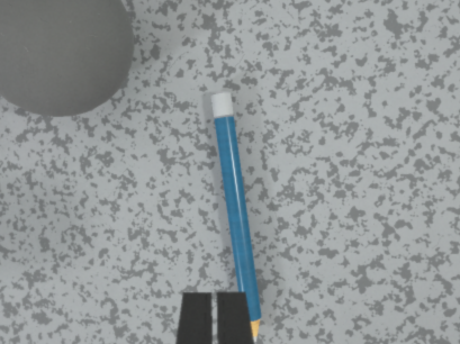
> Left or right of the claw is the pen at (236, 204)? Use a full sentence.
Aligning the TCP with the pen at (236, 204) requires a shift to the right.
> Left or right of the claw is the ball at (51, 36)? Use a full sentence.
Aligning the TCP with the ball at (51, 36) requires a shift to the left.
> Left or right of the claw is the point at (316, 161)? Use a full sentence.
Aligning the TCP with the point at (316, 161) requires a shift to the right.
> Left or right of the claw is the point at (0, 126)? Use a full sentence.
Aligning the TCP with the point at (0, 126) requires a shift to the left.
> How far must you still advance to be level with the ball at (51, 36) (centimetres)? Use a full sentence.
Moving straight along its axis, the tool tip reaches the level of the ball at (51, 36) after 5.9 cm.
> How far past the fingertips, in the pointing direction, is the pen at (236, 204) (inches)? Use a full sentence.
The gripper's remaining advance to be level with the pen at (236, 204) is 3.8 in.
